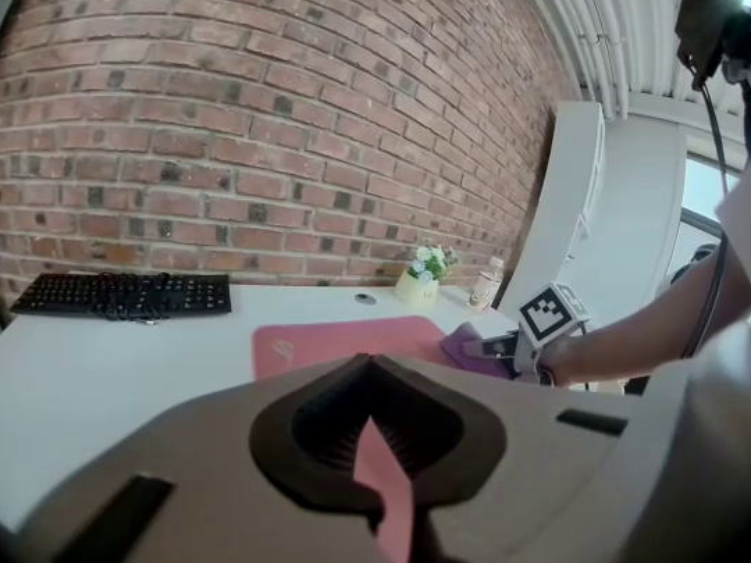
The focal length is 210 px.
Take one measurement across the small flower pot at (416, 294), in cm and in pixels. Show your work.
True size ≈ 12.2 cm
Opposite edges: (396, 284), (435, 298)
Size in pixels = √((435 - 396)² + (298 - 284)²) = 41 px
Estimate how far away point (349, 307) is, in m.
0.481
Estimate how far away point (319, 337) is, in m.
0.352
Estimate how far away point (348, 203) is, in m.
0.522
